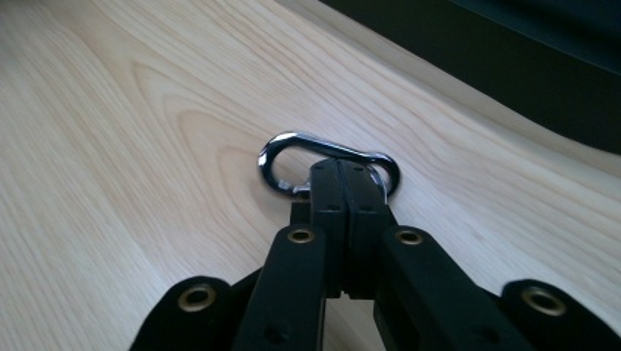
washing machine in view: false
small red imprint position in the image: no small red imprint in view
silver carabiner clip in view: true
